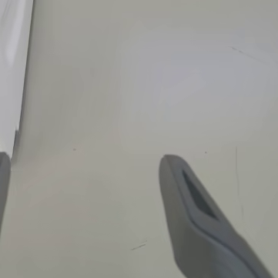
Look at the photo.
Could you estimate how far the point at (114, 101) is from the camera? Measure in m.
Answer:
0.442 m
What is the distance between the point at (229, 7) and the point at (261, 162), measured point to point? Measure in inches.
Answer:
9.0 in
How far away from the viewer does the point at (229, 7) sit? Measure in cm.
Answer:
52.5 cm
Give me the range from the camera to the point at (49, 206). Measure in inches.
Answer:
14.8 in
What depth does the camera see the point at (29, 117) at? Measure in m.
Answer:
0.425 m
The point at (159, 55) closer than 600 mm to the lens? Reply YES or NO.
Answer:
YES
